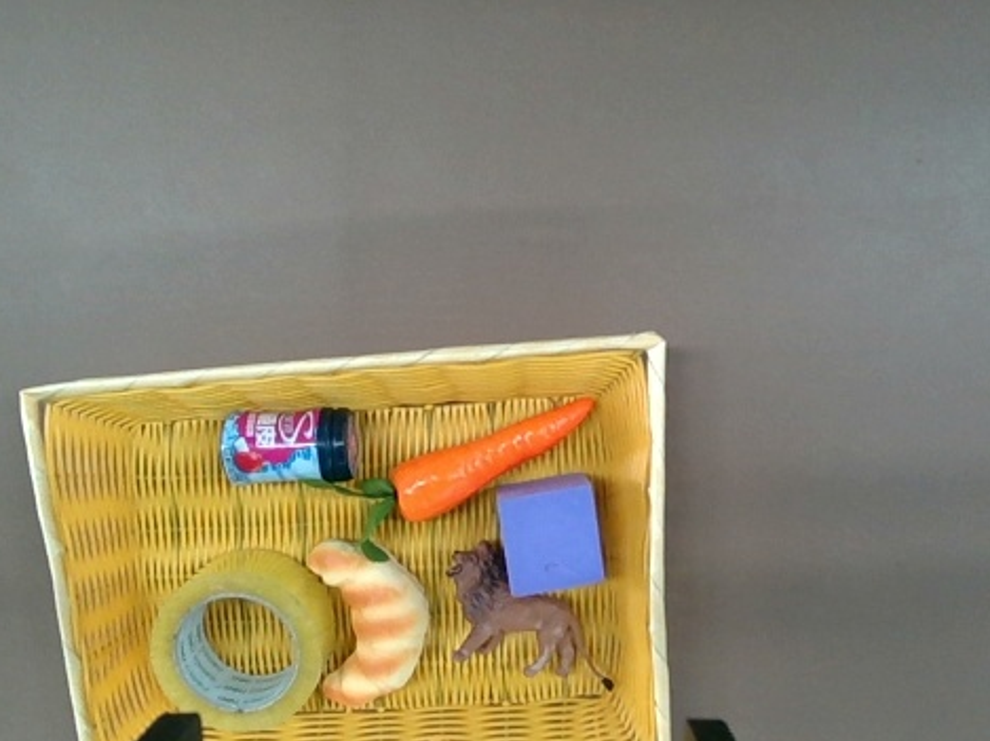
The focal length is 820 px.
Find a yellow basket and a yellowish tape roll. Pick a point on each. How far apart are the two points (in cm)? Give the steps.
Yellow basket: at (136, 499), depth: about 56.4 cm
Yellowish tape roll: at (239, 701), depth: about 54.5 cm
Difference across the image: about 15.5 cm
Depth difference = 56.4 - 54.5 = 1.9 cm
Straight-line distance = sqrt(difference across the image^2 + depth difference^2) = sqrt(15.5^2 + 1.9^2) = 15.6 cm
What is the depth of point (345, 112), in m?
0.531
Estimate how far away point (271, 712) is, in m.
0.536
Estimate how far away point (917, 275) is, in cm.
54.3
